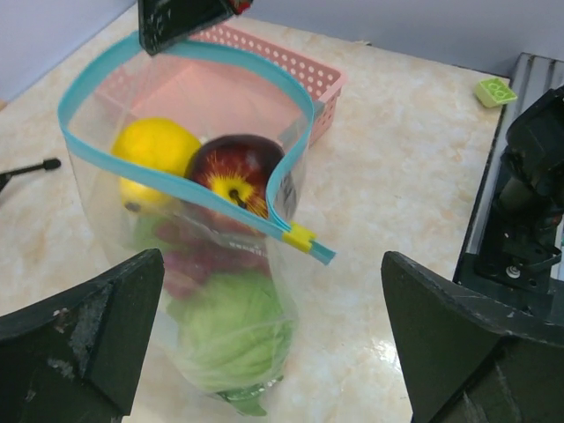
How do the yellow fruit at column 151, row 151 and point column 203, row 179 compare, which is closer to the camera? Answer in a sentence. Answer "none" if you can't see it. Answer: Point column 203, row 179 is nearer the lens.
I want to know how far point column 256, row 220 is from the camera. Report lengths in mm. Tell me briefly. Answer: 177 millimeters, roughly.
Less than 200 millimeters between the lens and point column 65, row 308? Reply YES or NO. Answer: YES.
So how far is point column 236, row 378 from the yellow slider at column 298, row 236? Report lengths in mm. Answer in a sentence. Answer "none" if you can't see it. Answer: It comes to 153 millimeters.
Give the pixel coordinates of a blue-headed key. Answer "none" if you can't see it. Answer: none
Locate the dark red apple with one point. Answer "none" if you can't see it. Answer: column 235, row 169
